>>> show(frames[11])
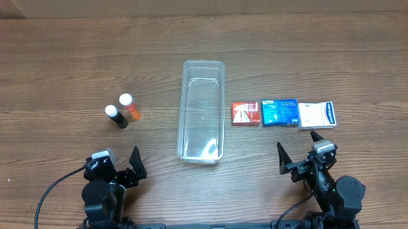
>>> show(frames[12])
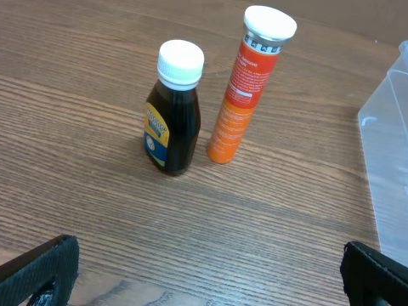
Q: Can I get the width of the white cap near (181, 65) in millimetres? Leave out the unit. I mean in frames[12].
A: 28
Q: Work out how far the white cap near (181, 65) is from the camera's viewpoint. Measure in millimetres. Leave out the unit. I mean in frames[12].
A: 172
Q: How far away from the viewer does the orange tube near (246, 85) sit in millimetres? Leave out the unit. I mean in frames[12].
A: 199
